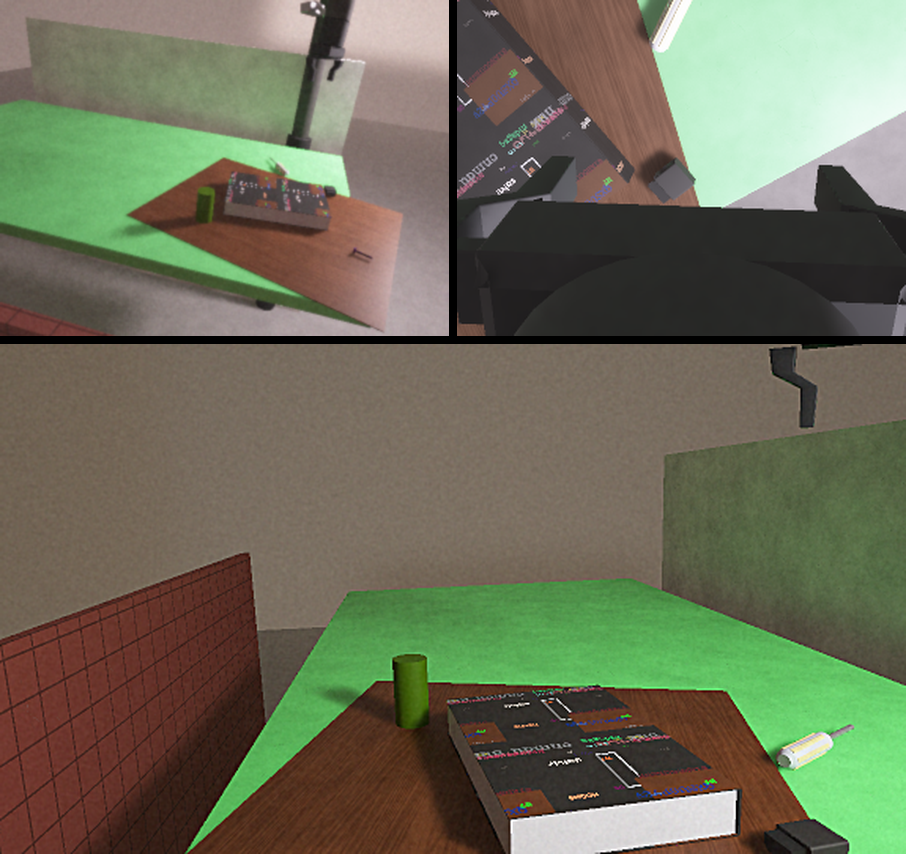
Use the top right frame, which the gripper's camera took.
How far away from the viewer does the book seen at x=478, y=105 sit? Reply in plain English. Its depth is about 40.5 cm.
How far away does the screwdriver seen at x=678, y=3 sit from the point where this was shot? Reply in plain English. Estimated at 37.4 cm.
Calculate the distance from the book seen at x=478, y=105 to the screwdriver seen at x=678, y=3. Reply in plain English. Just about 20.1 cm.
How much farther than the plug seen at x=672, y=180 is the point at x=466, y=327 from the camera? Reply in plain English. by 10.7 cm
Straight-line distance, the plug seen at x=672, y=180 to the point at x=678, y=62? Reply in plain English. approx 11.3 cm
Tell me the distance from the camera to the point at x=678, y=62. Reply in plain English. Roughly 41.1 cm.
